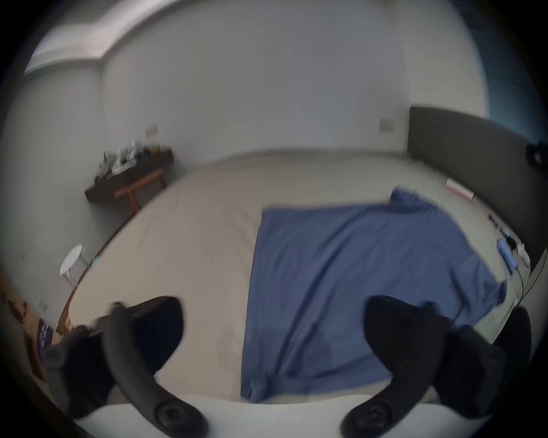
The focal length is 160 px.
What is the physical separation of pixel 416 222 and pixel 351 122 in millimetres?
1085

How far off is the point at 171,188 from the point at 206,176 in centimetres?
25.3

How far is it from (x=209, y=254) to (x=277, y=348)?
284 mm

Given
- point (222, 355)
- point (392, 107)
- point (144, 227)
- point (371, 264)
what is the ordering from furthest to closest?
point (392, 107) > point (144, 227) > point (371, 264) > point (222, 355)

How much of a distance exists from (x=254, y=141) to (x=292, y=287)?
1.237 meters

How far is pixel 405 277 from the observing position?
26.3 cm

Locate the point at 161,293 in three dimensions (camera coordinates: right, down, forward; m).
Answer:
(-0.265, 0.174, 0.294)

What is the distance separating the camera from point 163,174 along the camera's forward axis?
1409 mm

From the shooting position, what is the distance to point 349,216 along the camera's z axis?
0.466 metres

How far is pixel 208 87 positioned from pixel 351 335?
161.5 cm

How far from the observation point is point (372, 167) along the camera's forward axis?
82.6 centimetres

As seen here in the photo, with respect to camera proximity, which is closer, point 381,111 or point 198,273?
point 198,273

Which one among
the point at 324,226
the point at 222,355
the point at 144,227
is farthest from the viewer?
the point at 144,227

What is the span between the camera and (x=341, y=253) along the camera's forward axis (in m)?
0.352

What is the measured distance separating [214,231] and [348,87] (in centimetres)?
141.0

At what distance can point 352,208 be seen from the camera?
501 mm

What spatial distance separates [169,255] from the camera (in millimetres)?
402

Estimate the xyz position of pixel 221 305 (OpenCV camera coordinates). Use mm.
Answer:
(-101, 167, 275)

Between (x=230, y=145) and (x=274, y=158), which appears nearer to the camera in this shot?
(x=274, y=158)

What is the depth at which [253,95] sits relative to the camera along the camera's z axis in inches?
40.08

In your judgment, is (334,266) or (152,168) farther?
(152,168)

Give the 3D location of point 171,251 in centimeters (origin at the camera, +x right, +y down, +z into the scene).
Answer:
(-30.6, 9.7, 41.6)

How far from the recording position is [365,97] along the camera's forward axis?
3.096 ft
